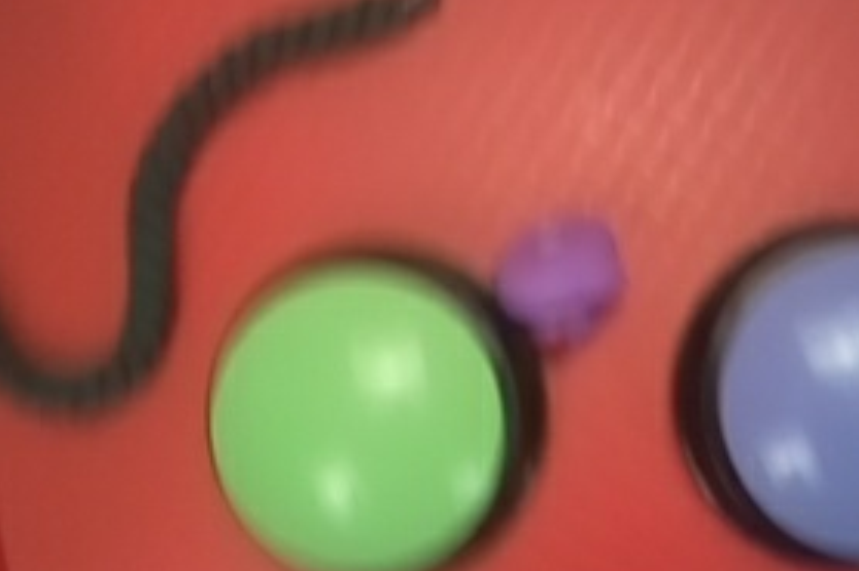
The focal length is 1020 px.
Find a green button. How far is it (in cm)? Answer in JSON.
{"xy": [353, 408], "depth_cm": 23.7}
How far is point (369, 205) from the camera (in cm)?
27.2
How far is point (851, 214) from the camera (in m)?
0.267
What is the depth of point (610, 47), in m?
0.271
